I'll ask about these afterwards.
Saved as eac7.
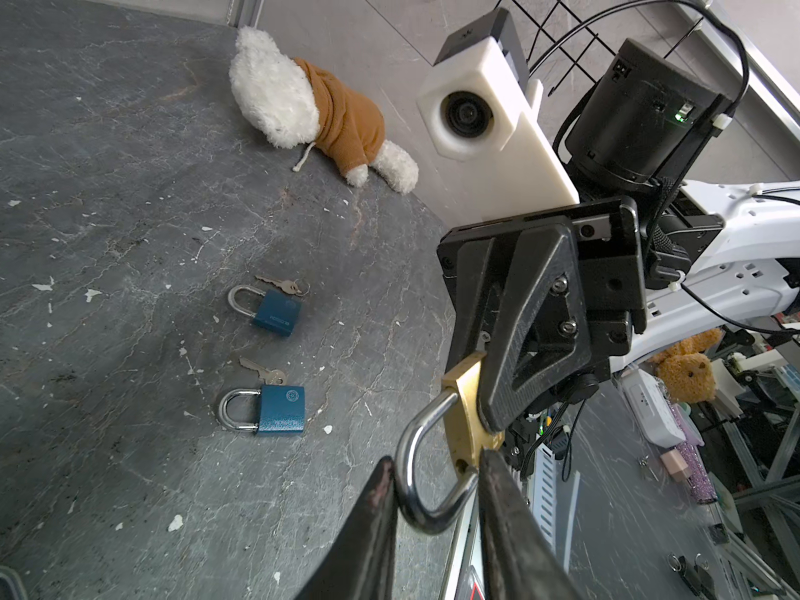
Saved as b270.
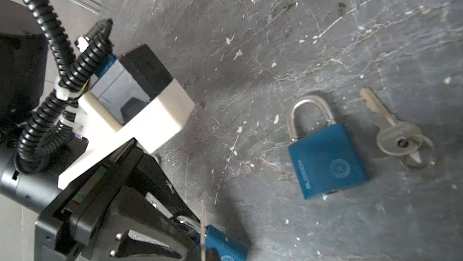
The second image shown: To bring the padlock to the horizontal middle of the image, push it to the left.
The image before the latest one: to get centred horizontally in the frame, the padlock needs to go right.
